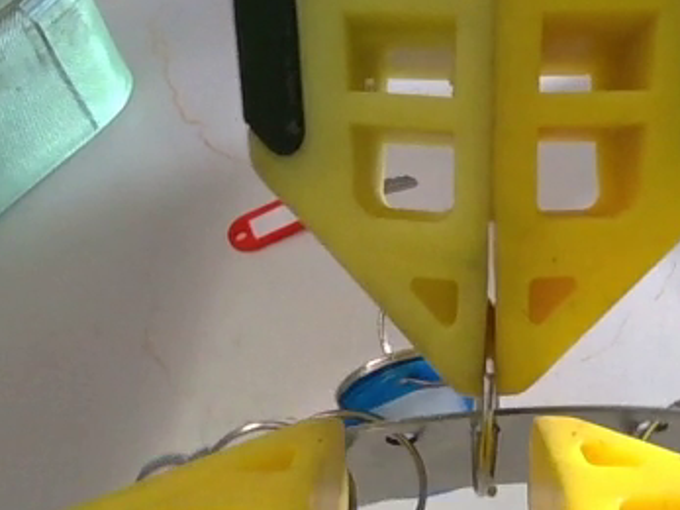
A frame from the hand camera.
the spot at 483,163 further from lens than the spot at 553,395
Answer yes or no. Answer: No.
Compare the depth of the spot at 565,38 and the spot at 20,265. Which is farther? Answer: The spot at 20,265.
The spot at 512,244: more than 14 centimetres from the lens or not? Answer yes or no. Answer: No.
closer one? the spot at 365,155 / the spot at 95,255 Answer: The spot at 365,155.
